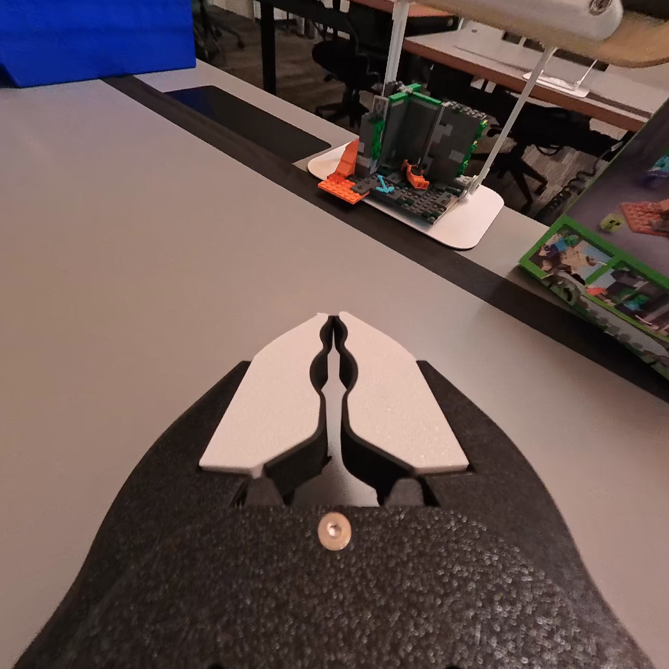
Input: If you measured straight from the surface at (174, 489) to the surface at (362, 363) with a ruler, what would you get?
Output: ~6.0 cm
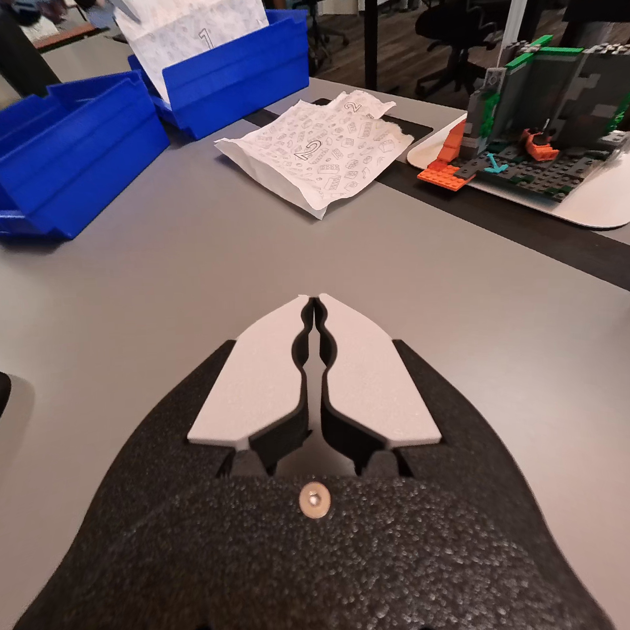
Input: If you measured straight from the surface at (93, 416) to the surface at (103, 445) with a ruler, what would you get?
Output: ~2.9 cm
